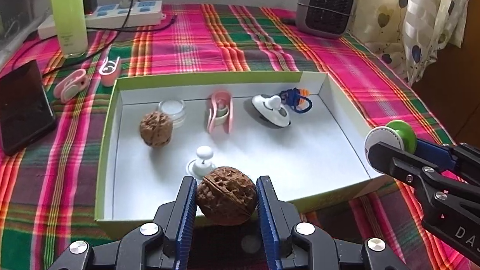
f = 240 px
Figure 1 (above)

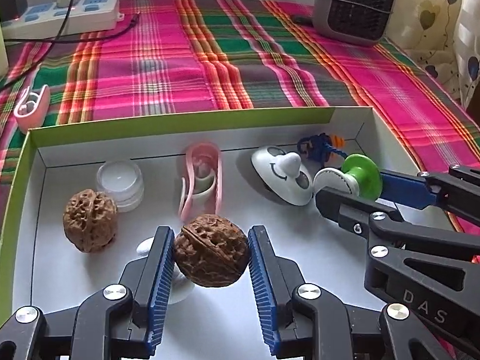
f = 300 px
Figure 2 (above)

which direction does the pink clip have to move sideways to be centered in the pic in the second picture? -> Right
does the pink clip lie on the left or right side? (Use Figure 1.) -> Left
